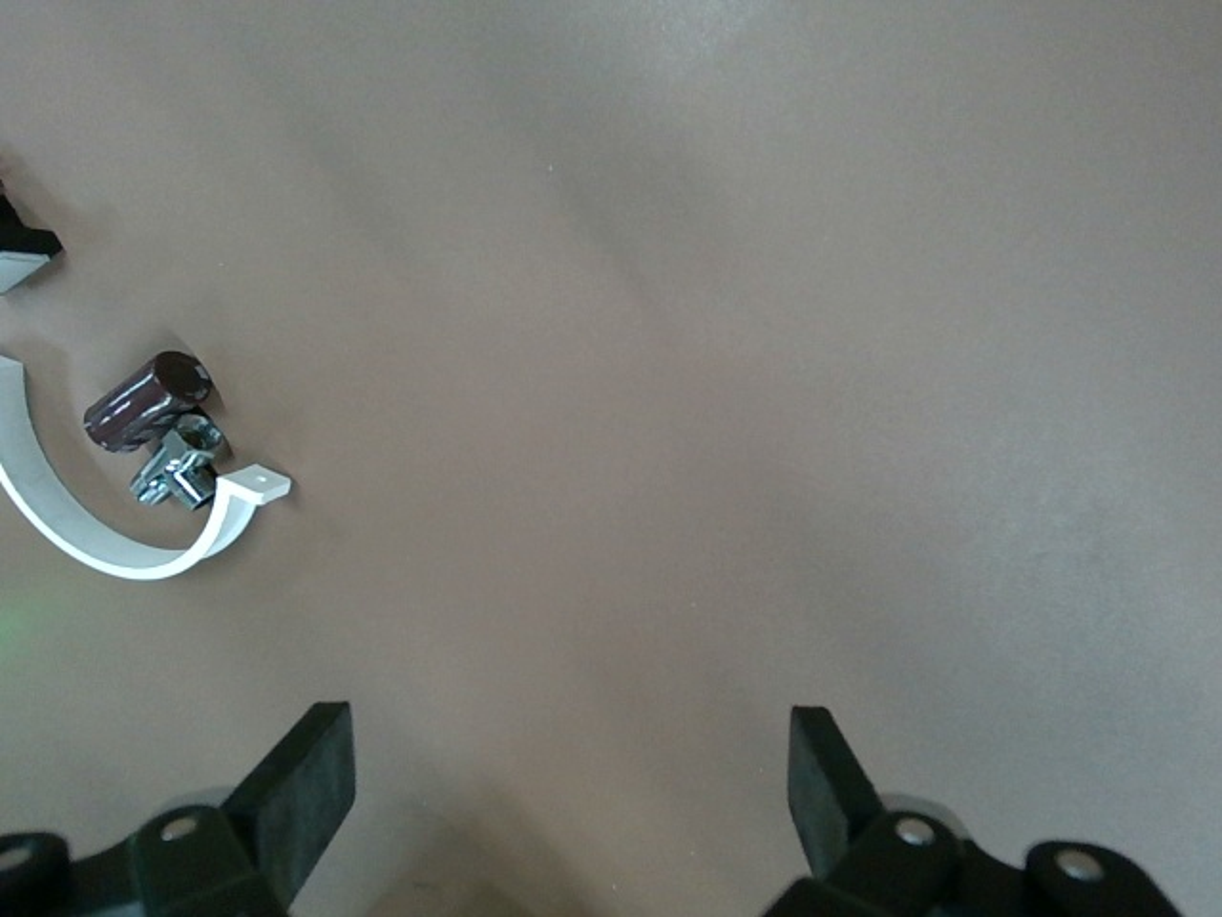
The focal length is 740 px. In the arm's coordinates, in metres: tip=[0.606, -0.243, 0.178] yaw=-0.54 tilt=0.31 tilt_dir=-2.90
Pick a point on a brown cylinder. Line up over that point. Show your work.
Brown cylinder: at (172, 383)
Going straight down, the gripper lands at: (684, 483)
Offset right in the image ≈ -0.249 m
Offset up in the image ≈ 0.043 m
Image right, in the arm's axes = (cos(yaw), sin(yaw)) = (cos(-0.54), sin(-0.54)) = (0.858, -0.514)
Image up, in the arm's axes = (-sin(yaw), cos(yaw)) = (0.514, 0.858)
Move = offset right · image right + offset up · image up = -0.249 · (0.858, -0.514) + 0.043 · (0.514, 0.858) = (-0.192, 0.165) m
New position = tip + move = (0.606, -0.243) + (-0.192, 0.165) = (0.414, -0.078) m
Length of the move = √((-0.192)² + 0.165²) = 0.253 m
Lined up before the move (within 0.02 m)? 0.253 ≥ 0.02, so no
